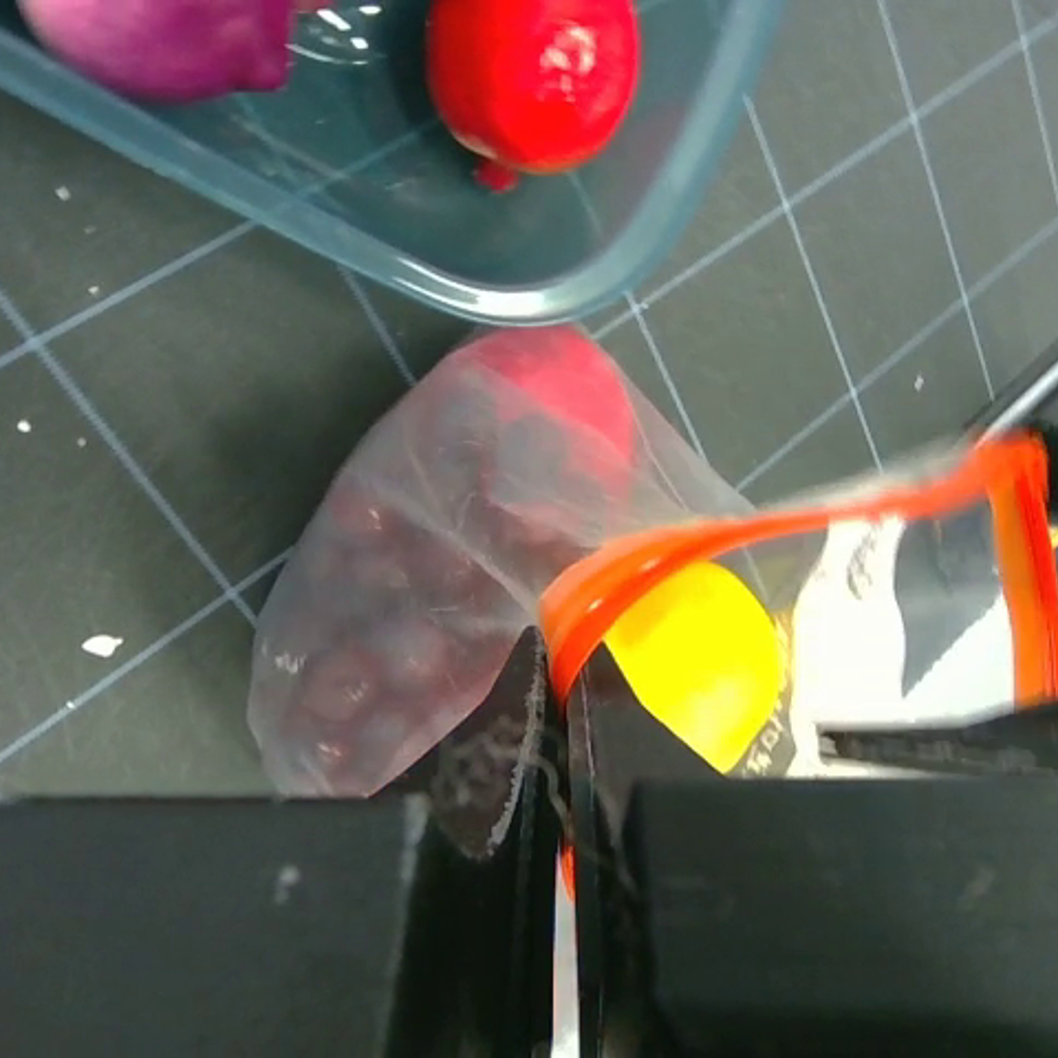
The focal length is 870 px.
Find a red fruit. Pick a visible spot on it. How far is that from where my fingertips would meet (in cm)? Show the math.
Where the fingertips would meet: pixel (562, 640), depth ~ 14.9 cm
Red fruit: pixel (532, 78), depth ~ 28.2 cm
Ahead = object depth - fingertip depth = 28.2 - 14.9 = 13.3 cm
Right of the fingertips ~ -1.3 cm
Down from the fingertips ~ -16.8 cm
Straight-line distance = sqrt(ahead**2 + right**2 + down**2) = sqrt(13.3**2 + (-1.3)**2 + (-16.8)**2) = 21.5 cm
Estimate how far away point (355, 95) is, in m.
0.319
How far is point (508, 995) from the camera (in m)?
0.063
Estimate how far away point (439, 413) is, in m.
0.304
